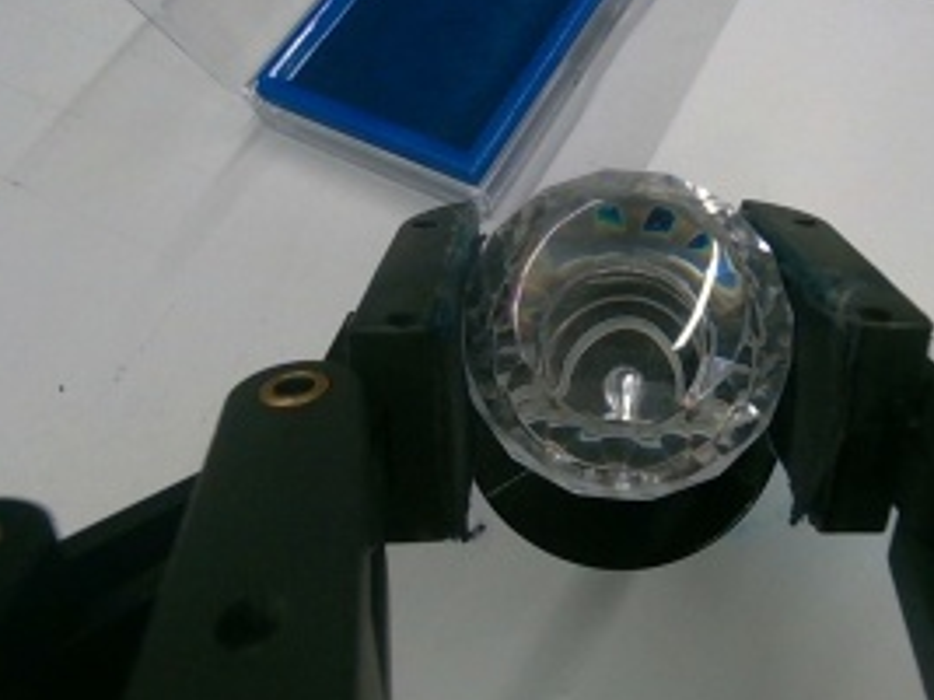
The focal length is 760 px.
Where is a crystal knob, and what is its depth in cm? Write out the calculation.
Location: (627, 313)
Opposite edges: (627, 173), (627, 498)
Apparent size = 498 - 173 = 325 px
True size ≈ 4.3 cm
Distance = focal length · true size / apparent size = 760 · 4.3 / 325 = 10.1 cm
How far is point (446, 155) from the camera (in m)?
0.209
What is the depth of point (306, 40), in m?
0.233
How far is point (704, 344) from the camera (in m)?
0.097
